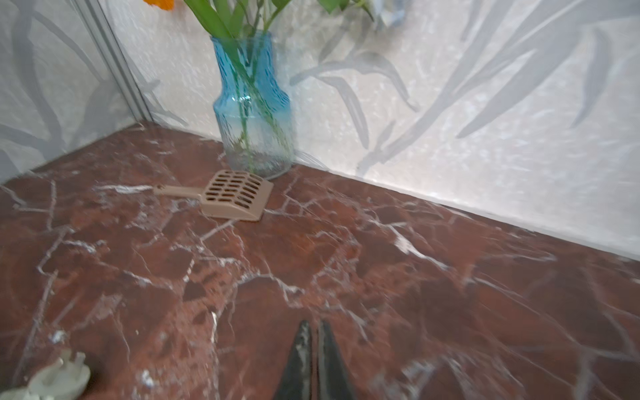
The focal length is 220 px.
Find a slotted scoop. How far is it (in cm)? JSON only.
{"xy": [235, 196], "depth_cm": 33.8}
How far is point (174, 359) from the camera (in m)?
0.213
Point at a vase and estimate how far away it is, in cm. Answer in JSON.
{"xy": [254, 114], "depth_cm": 35.6}
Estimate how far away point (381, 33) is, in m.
0.300
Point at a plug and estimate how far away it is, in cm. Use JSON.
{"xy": [57, 377], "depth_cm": 18.1}
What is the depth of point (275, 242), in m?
0.307
